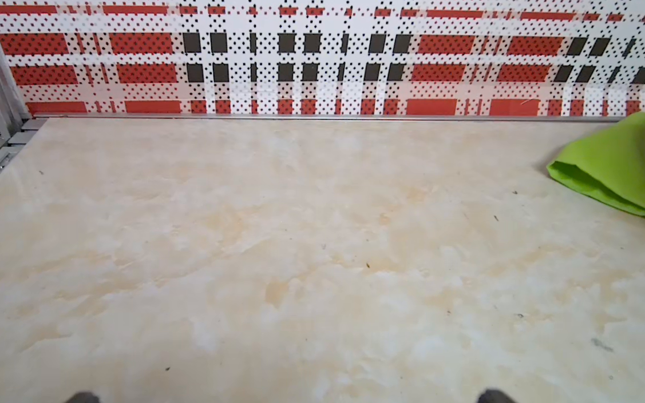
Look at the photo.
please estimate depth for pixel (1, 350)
About 0.208 m.
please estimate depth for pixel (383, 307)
About 0.260 m.
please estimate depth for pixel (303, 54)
About 0.467 m.
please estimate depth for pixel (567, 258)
About 0.313 m.
